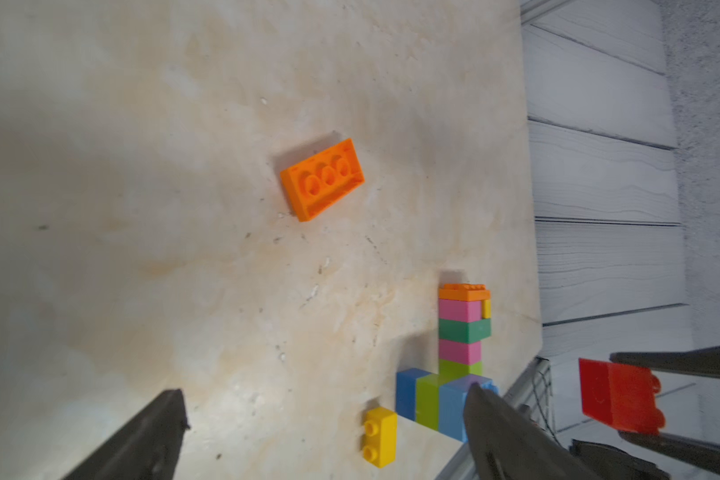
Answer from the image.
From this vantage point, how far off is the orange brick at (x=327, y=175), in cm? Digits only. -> 20
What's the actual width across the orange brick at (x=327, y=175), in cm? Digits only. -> 3
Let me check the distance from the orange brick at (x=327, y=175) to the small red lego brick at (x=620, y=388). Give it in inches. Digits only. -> 8
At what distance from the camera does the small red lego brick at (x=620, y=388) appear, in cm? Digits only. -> 16
